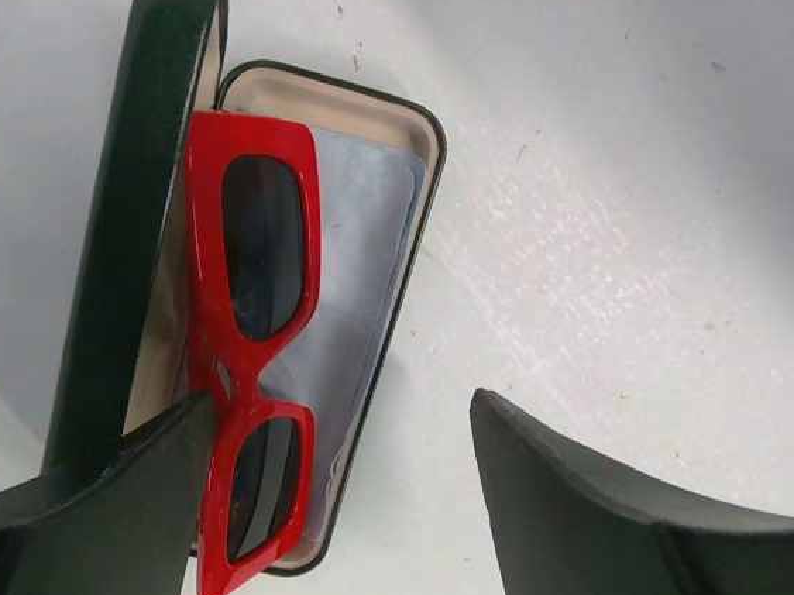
What depth does the camera see the lid at 127,296 at? Answer in inches. Just the number. Answer: 3.9
What depth does the camera see the case at 378,138 at? Answer in inches. Just the number. Answer: 6.9
How far left or right should I steer the arm to line up with the case at 378,138? Answer in inches. Just the number. Use signs: + is right. Answer: +0.5
In the photo, does the lid at 127,296 appear to the left of the hand? Return a boolean. Answer: true
